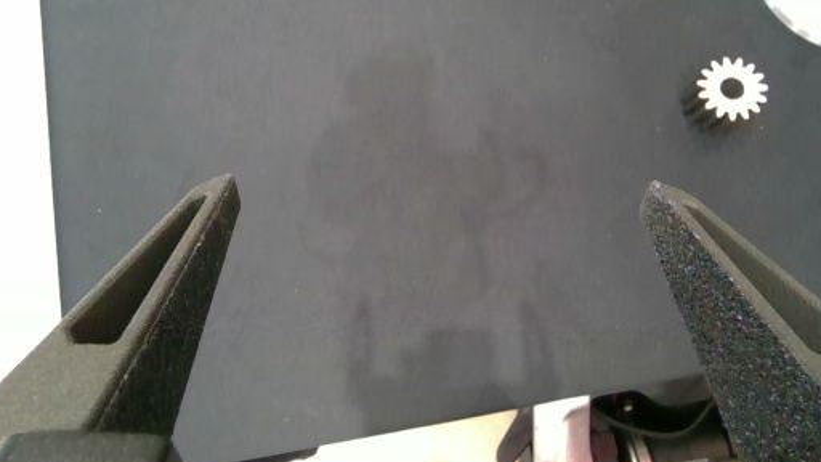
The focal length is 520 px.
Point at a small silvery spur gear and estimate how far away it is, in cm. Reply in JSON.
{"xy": [727, 98], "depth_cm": 32.8}
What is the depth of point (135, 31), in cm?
40.0
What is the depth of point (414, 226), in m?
0.358
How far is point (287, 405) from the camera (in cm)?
34.5
